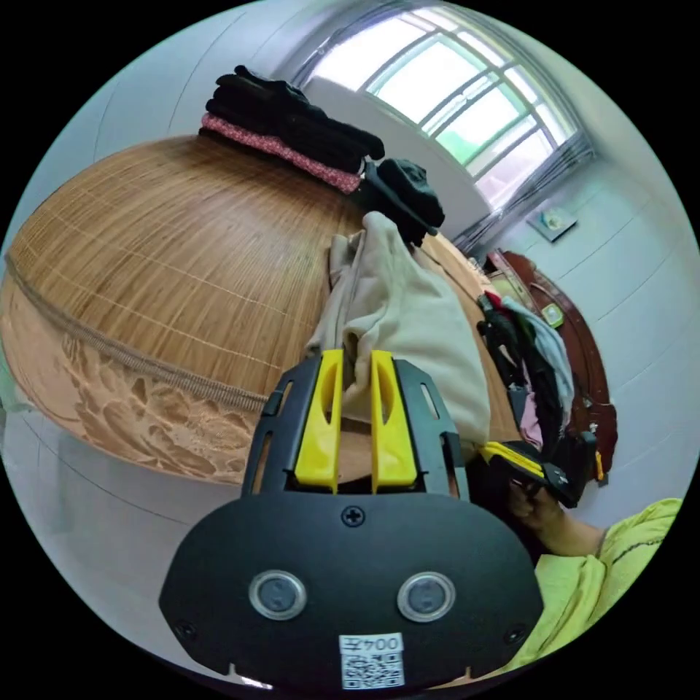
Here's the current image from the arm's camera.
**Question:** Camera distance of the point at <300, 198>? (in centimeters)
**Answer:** 46.0cm.

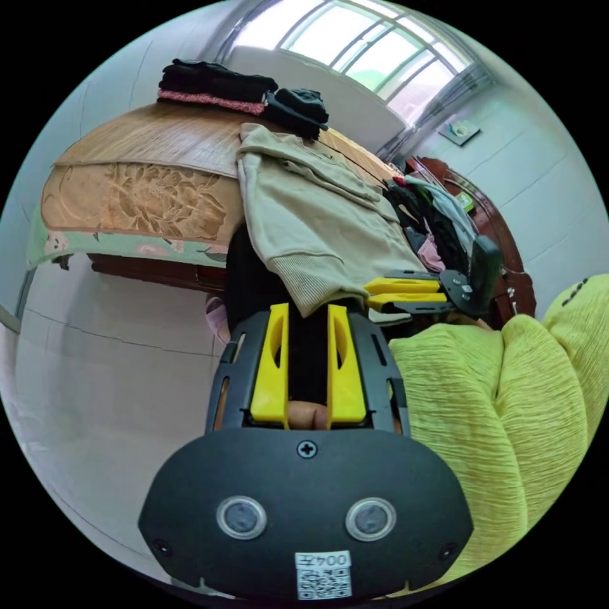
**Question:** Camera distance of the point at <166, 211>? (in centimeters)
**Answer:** 31.8cm.

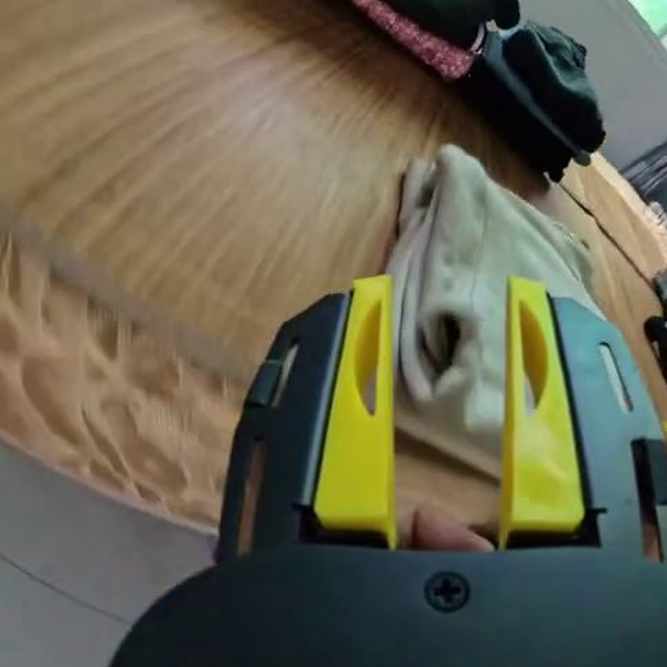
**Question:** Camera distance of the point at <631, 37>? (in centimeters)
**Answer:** 163.5cm.

